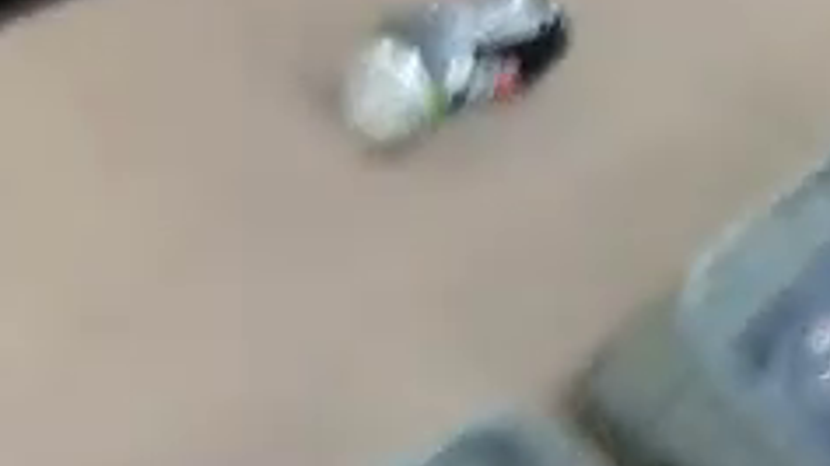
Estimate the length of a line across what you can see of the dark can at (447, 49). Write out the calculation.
Physical size ≈ 5.1 cm
Edges: (429, 9), (472, 105)
Size in pixels = √((472 - 429)² + (105 - 9)²) = 105 px
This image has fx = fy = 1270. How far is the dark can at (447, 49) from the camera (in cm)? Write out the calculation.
Distance from the camera = focal length × physical size / size in pixels = 1270 × 5.1 / 105 = 61.7 cm
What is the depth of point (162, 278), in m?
0.50
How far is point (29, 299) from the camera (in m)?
0.47
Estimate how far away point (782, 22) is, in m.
0.74
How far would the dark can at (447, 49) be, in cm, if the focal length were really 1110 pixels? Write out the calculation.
Distance from the camera = focal length × physical size / size in pixels = 1110 × 5.1 / 105 = 53.9 cm
